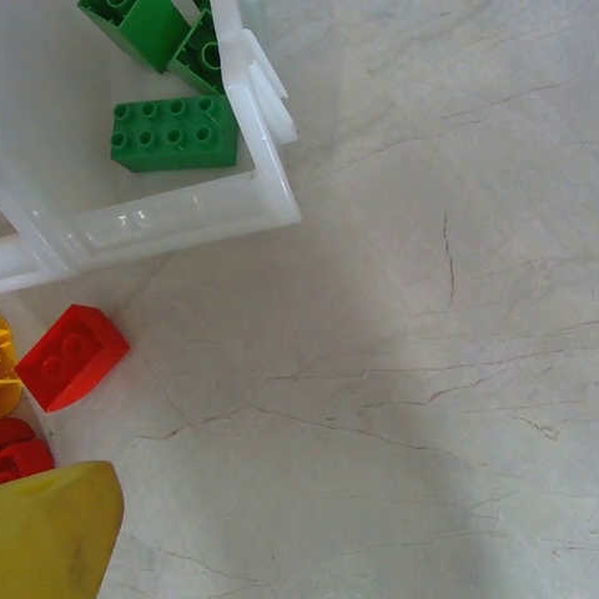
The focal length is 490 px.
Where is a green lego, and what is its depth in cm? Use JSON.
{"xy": [181, 131], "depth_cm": 24.9}
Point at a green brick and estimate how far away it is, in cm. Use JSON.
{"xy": [195, 61], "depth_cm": 25.7}
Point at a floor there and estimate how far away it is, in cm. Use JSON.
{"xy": [381, 398], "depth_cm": 23.6}
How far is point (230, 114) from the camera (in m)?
0.253
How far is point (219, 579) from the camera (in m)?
0.241
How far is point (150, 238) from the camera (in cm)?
23.1
